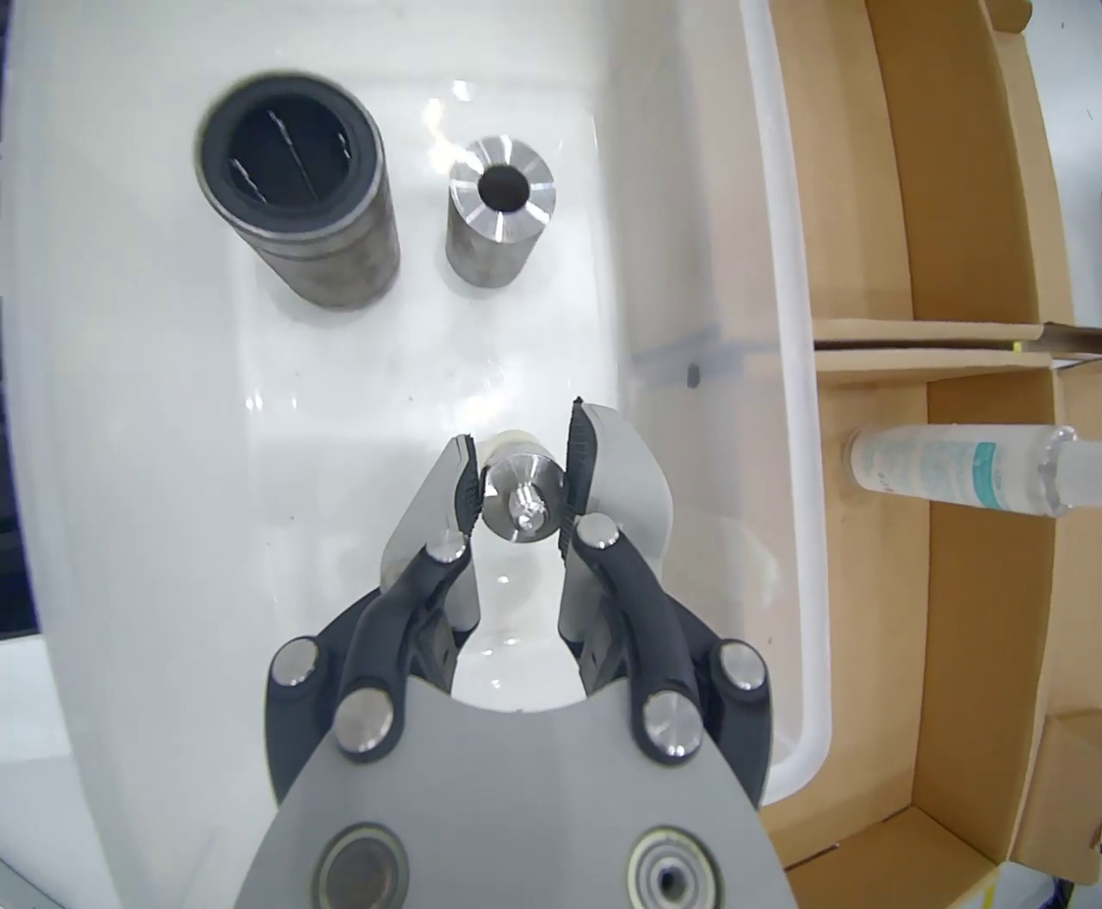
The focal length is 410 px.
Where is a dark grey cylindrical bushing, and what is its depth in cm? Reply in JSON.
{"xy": [296, 225], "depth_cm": 11.2}
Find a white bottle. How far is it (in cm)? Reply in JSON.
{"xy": [956, 471], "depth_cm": 17.9}
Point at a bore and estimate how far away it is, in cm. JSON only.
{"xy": [499, 215], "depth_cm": 14.3}
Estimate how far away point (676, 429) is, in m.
0.175
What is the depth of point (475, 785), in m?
0.051
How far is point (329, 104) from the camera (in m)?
0.113
